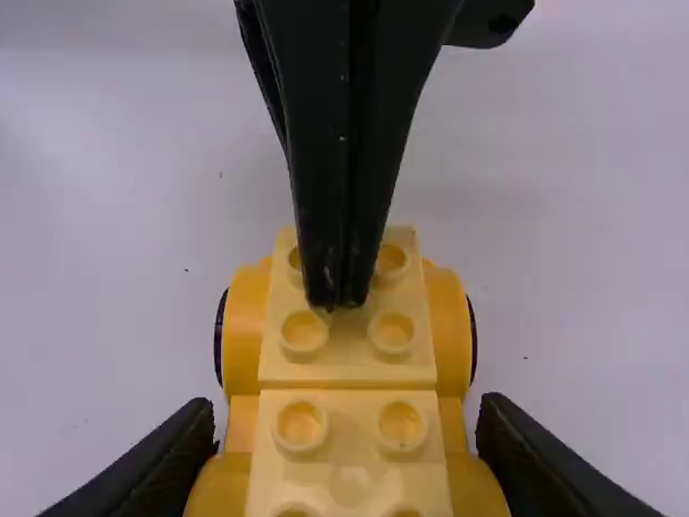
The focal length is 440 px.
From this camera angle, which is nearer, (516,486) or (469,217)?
(516,486)

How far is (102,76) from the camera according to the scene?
222 millimetres

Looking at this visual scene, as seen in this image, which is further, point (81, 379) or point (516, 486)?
point (81, 379)

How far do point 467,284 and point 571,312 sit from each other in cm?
3.3

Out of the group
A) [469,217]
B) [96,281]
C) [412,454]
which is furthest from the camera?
[469,217]

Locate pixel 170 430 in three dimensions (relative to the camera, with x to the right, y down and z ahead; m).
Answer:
(-0.031, 0.030, 0.076)

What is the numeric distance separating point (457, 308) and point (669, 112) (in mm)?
194

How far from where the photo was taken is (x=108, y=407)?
4.46 inches

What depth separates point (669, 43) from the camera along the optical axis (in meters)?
0.26

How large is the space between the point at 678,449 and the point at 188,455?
4.64 inches

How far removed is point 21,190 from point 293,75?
157mm

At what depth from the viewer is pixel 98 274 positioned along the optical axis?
141 millimetres

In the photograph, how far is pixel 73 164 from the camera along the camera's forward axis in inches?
6.97

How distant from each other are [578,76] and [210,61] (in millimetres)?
198

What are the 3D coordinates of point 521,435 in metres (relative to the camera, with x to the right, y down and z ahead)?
(0.030, 0.030, 0.072)

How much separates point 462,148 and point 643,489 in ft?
0.44

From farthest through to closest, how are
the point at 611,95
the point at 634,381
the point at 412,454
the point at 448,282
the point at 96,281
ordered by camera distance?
the point at 611,95 → the point at 96,281 → the point at 634,381 → the point at 448,282 → the point at 412,454

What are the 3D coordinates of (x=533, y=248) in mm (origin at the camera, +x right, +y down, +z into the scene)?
(66, -4, 151)

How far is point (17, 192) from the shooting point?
166 mm

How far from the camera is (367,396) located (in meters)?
0.07

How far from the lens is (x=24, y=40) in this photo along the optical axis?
0.25 metres

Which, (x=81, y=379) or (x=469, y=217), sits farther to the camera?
(x=469, y=217)

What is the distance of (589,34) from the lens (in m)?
0.26
